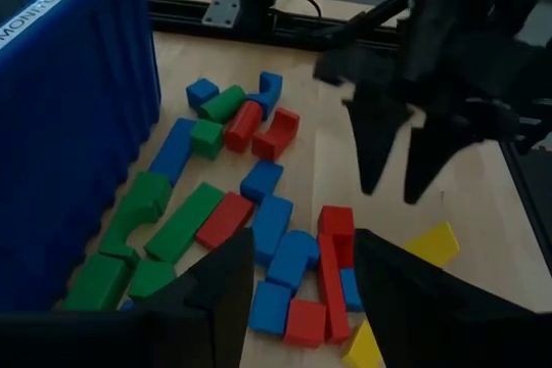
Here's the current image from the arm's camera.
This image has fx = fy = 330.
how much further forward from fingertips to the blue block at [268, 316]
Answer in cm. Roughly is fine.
Looks like 12 cm.
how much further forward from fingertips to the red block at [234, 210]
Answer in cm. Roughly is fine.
Looks like 21 cm.
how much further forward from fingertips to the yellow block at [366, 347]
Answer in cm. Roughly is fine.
Looks like 11 cm.
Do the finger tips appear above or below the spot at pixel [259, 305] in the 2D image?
In the 2D image, the finger tips are above the spot at pixel [259, 305].
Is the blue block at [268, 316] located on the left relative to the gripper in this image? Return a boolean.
true
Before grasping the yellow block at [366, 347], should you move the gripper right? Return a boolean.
true
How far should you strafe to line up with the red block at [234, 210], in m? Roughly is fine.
I'd say 0.05 m to the left.
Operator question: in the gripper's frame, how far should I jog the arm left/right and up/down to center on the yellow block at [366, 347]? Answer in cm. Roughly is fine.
Shift 6 cm to the right and 15 cm down.
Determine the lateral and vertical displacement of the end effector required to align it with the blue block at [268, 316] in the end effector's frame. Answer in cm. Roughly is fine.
The in-plane displacement from the gripper axis to the blue block at [268, 316] amounts to 2 cm to the left and 13 cm down.
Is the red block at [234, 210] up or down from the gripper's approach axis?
In the gripper's frame, the vertical direction toward the red block at [234, 210] is down.
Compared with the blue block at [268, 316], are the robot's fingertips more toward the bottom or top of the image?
The robot's fingertips are closer to the top edge than the blue block at [268, 316].
